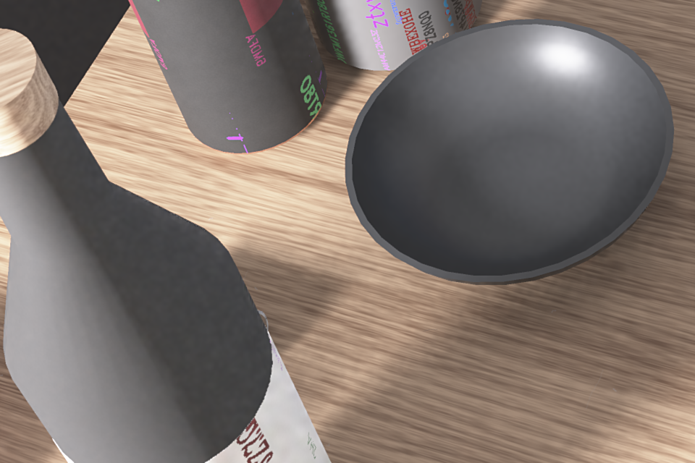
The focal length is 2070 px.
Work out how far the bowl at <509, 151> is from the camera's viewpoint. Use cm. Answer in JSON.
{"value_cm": 86.6}
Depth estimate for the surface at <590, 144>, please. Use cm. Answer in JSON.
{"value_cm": 85.8}
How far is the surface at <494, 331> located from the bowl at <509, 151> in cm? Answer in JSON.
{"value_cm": 8.7}
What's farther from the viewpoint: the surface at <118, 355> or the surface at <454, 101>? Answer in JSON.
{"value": "surface at <454, 101>"}
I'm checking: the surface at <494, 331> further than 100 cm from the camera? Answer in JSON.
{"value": false}
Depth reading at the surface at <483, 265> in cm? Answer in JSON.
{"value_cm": 83.0}
